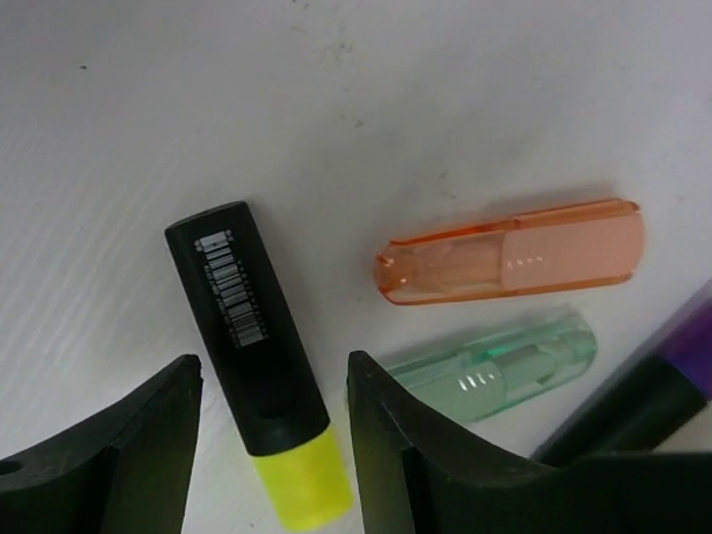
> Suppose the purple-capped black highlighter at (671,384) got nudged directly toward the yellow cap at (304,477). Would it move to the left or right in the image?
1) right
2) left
2
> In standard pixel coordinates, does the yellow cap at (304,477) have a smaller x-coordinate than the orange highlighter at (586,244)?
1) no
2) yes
2
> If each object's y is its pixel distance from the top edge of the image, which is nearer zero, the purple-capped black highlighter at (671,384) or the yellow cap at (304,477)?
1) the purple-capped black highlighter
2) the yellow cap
1
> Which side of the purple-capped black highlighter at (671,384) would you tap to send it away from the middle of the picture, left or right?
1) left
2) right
1
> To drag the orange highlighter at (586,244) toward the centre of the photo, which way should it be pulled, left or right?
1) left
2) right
1
